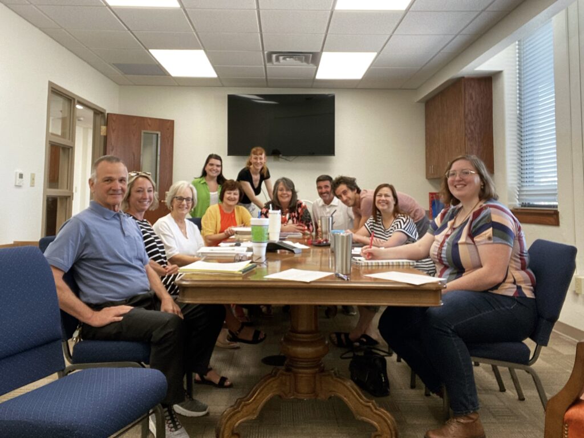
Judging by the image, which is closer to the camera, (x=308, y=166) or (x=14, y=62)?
(x=14, y=62)

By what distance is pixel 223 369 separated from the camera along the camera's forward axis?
2.21 metres

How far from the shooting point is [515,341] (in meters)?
1.48

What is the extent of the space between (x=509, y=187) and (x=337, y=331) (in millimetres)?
2580

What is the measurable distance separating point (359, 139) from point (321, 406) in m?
4.32

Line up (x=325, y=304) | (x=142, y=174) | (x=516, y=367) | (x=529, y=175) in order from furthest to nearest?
1. (x=529, y=175)
2. (x=142, y=174)
3. (x=516, y=367)
4. (x=325, y=304)

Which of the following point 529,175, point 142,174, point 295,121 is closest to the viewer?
point 142,174

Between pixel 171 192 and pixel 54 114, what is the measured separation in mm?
2693

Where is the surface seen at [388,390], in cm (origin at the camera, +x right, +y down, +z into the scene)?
(48, 86, 192)

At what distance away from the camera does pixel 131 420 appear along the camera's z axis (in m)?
1.04

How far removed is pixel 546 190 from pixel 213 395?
3337 mm

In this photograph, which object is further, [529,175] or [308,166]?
[308,166]

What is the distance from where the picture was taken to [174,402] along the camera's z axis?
141cm

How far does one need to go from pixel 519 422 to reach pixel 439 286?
100cm

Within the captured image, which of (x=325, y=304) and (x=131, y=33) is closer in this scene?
(x=325, y=304)

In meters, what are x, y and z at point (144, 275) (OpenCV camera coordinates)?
(-0.65, 0.25, 1.71)

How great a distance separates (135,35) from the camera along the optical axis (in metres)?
3.80

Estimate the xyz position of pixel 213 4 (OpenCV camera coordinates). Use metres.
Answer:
(-0.65, -1.78, 3.19)

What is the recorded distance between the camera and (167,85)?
211 inches

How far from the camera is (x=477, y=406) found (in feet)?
4.73

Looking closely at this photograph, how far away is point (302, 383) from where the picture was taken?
1.55m

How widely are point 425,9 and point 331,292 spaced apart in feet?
10.00

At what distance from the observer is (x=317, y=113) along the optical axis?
17.5 feet
